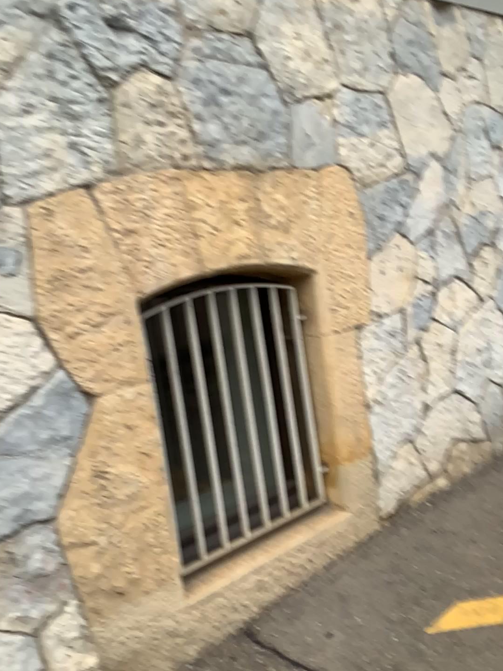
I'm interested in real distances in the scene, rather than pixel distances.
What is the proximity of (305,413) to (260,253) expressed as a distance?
28.4 inches

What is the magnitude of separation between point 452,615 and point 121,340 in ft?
4.08

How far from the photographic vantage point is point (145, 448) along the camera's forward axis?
232 centimetres

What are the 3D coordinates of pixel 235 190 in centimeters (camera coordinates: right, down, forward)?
(-6, -52, 263)

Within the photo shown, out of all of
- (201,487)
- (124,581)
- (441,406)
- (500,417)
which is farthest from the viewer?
(500,417)

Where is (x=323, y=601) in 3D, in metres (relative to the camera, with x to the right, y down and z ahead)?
(0.25, 0.94, 2.60)

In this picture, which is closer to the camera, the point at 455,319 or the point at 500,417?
the point at 455,319

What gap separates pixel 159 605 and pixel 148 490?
1.21 feet

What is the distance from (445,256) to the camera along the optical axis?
3566mm

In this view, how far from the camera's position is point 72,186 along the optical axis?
2166 mm

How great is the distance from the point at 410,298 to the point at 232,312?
1.03 m

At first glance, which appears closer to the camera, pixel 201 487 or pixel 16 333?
pixel 16 333

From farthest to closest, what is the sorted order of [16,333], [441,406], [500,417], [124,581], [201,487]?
1. [500,417]
2. [441,406]
3. [201,487]
4. [124,581]
5. [16,333]

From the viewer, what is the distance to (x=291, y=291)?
2931mm

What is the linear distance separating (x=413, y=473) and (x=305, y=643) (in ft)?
3.93

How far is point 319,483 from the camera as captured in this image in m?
3.08

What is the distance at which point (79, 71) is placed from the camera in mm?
2179

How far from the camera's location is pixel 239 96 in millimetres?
2628

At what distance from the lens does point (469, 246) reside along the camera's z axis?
3.71 m

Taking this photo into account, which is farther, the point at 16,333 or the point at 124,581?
the point at 124,581

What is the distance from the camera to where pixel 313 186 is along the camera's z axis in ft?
9.49

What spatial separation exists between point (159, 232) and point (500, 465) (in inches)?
88.8

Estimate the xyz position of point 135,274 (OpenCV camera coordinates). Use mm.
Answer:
(-368, -194, 2311)
